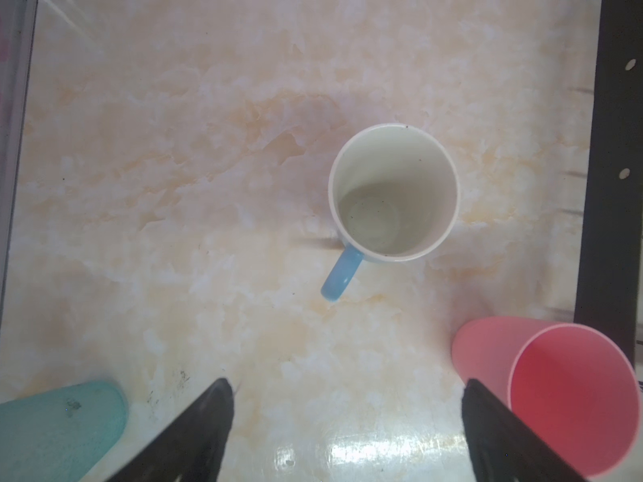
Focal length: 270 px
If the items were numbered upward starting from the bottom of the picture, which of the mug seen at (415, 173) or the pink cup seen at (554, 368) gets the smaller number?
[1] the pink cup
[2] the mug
[1]
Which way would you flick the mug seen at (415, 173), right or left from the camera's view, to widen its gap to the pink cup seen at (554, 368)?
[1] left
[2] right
[1]
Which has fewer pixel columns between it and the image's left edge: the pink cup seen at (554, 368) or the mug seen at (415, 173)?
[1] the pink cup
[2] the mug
[2]
